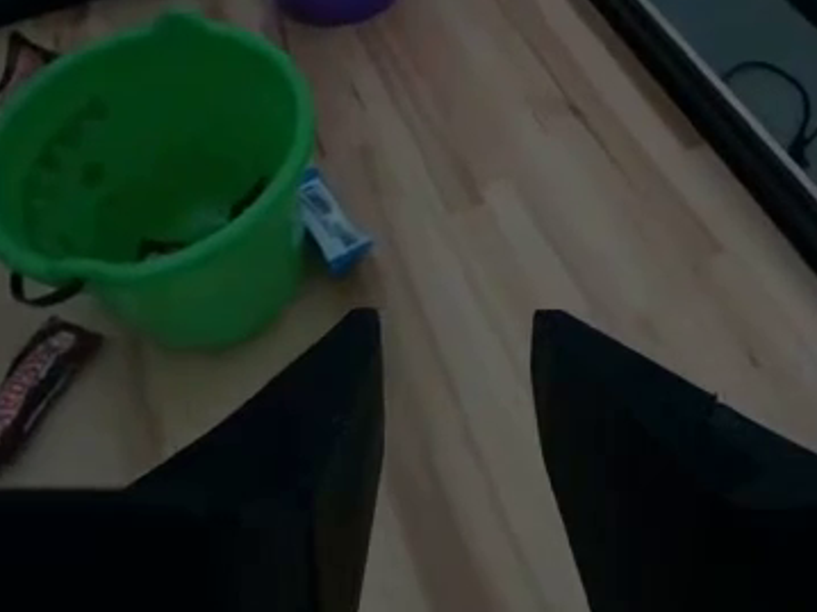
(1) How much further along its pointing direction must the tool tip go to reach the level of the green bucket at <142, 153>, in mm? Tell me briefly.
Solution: 329 millimeters.
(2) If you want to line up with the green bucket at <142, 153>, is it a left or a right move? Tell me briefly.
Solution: The green bucket at <142, 153>? left.
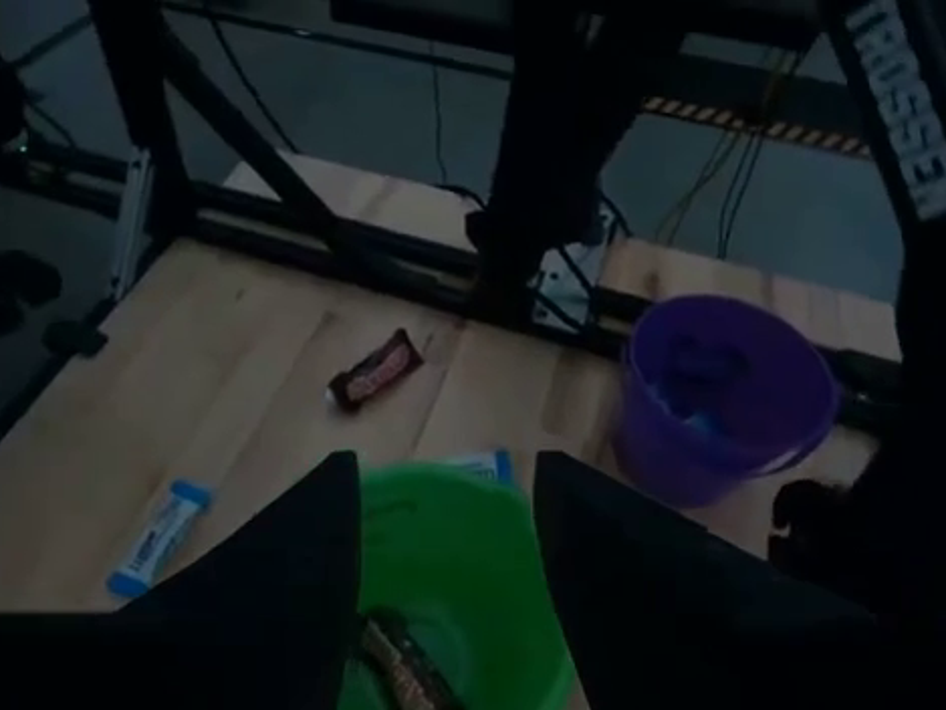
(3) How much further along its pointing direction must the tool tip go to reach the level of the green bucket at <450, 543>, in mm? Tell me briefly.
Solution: 266 millimeters.
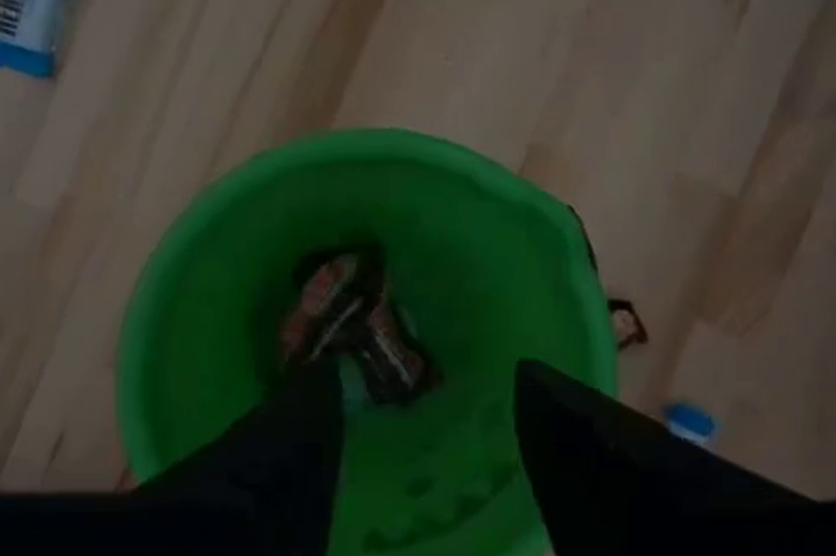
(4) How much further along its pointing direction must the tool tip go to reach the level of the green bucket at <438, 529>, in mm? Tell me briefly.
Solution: 74 millimeters.
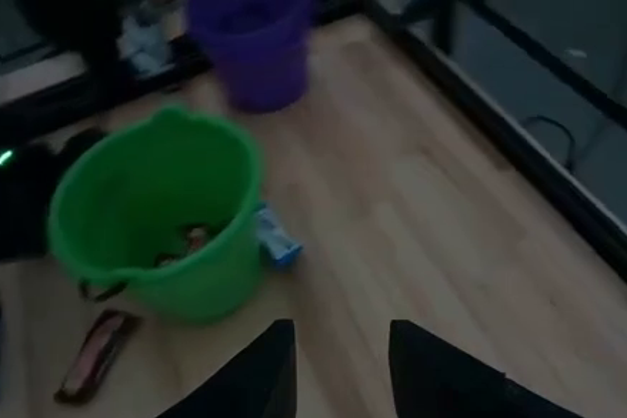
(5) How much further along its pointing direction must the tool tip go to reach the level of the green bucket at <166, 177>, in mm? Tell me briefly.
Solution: 333 millimeters.
